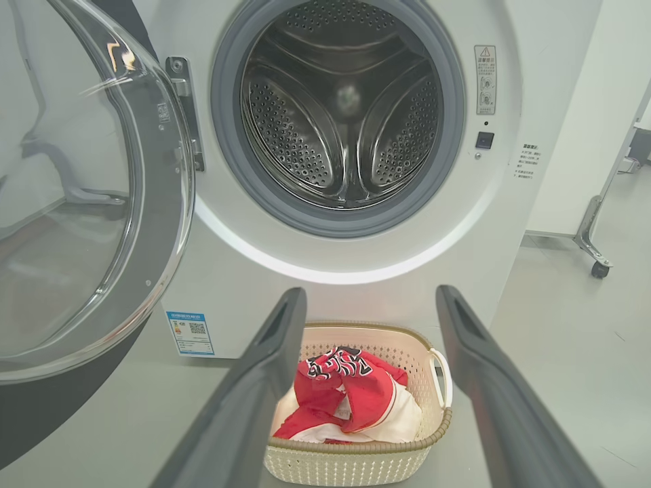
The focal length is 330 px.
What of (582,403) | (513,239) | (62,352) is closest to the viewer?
(62,352)

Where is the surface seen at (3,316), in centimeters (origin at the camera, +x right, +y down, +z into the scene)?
(-19.9, 4.5, 21.7)

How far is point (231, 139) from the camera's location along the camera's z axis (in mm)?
422

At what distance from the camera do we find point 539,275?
0.923 metres

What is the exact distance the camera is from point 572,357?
0.649 m

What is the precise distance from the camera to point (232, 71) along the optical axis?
1.257 ft

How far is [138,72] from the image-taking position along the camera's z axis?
25.9 cm

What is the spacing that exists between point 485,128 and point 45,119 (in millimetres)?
420

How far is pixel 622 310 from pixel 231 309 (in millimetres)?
980

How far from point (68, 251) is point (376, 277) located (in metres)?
0.354

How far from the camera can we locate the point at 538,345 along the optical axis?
678 millimetres

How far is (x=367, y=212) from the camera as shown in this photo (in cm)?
46.8

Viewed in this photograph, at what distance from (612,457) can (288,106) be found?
76.8 cm

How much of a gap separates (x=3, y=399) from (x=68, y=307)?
7.0 centimetres

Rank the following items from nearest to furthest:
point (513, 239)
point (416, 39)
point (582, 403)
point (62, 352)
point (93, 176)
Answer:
point (62, 352)
point (93, 176)
point (416, 39)
point (513, 239)
point (582, 403)

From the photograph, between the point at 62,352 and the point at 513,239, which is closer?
the point at 62,352

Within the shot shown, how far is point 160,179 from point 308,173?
257 mm

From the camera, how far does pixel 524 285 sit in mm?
878

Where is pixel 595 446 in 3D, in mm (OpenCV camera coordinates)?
(440, 334, 482)

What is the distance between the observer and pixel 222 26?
0.360 metres

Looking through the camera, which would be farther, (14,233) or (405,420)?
(405,420)

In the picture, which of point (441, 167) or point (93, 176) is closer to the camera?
point (93, 176)

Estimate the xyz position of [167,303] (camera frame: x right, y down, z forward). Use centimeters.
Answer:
(-24.4, 9.3, 53.7)
